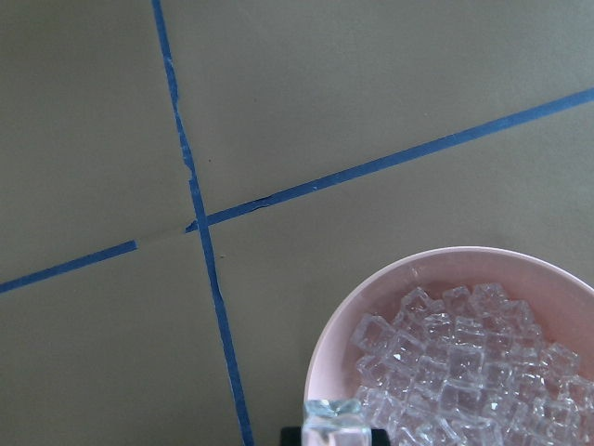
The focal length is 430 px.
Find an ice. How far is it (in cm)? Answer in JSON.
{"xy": [332, 423], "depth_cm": 13.7}
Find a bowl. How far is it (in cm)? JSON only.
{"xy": [560, 299], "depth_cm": 26.8}
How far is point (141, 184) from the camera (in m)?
0.43
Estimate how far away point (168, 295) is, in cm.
40.9
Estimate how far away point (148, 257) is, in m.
0.42
